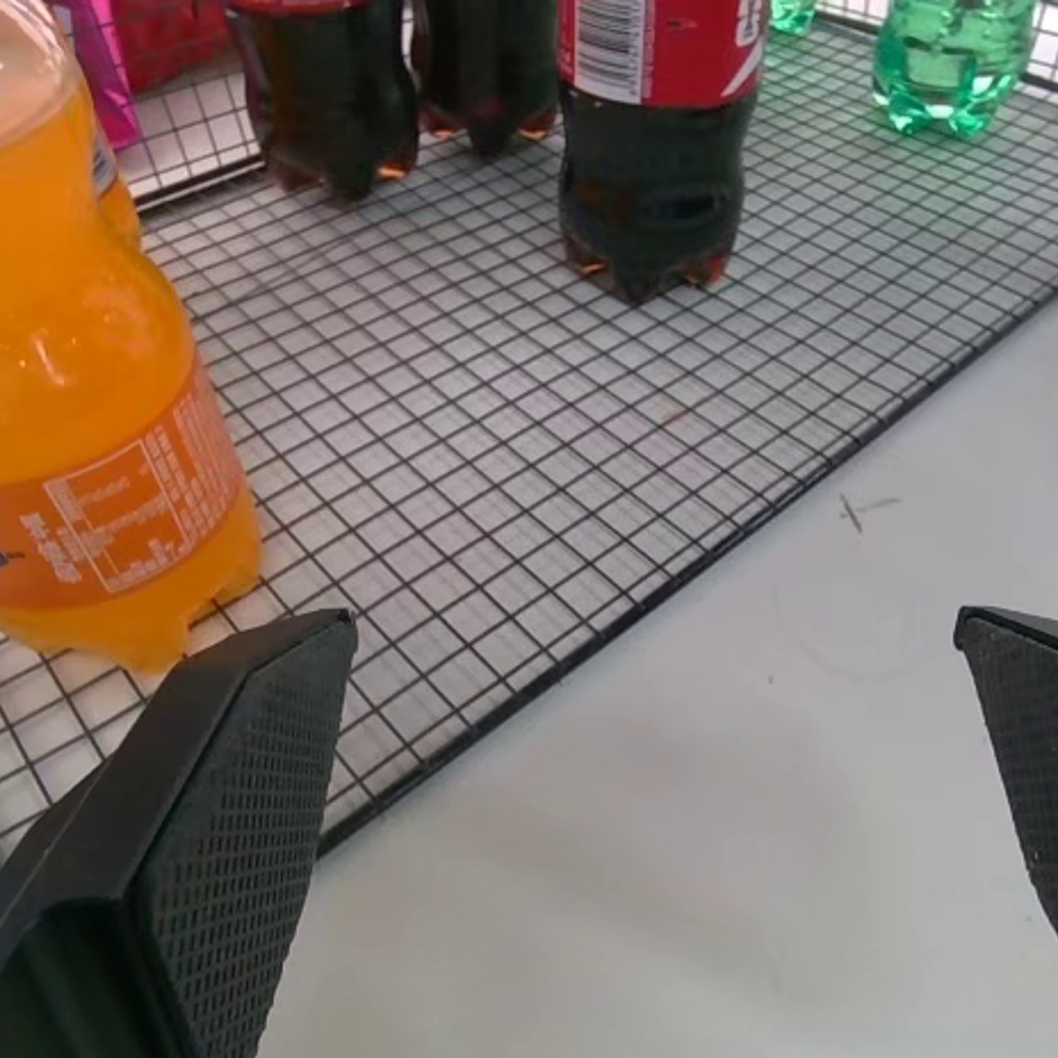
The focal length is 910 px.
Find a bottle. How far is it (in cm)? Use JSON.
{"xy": [657, 74], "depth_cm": 24.1}
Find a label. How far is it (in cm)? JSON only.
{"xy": [76, 536], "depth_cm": 17.1}
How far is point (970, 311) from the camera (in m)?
0.295
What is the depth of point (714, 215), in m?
0.281
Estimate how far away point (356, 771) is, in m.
0.189
